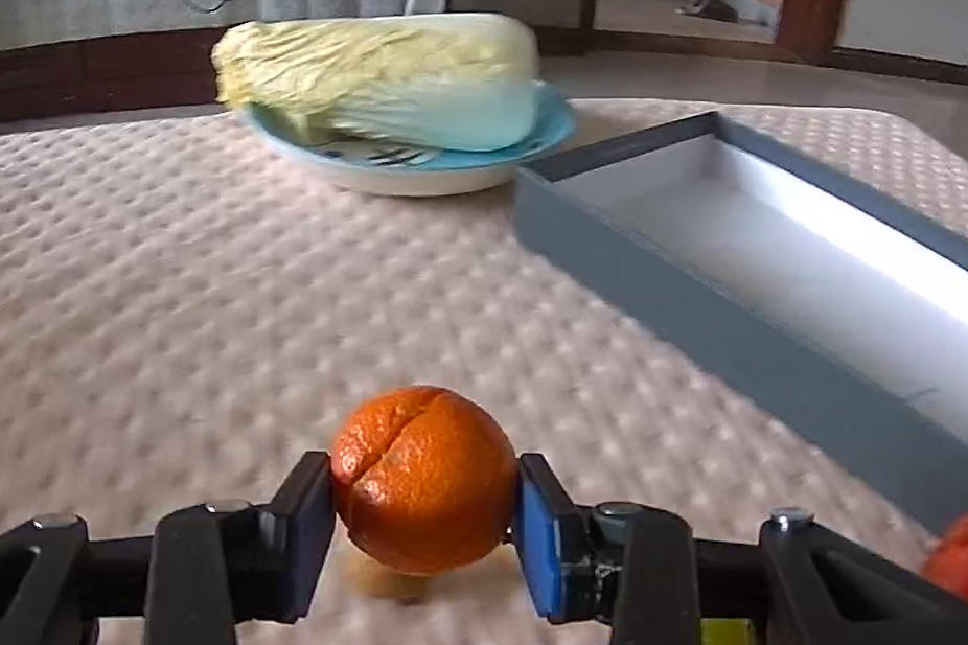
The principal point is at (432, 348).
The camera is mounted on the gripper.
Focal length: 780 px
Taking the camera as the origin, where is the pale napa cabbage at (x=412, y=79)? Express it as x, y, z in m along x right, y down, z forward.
-0.007, -0.119, 0.435
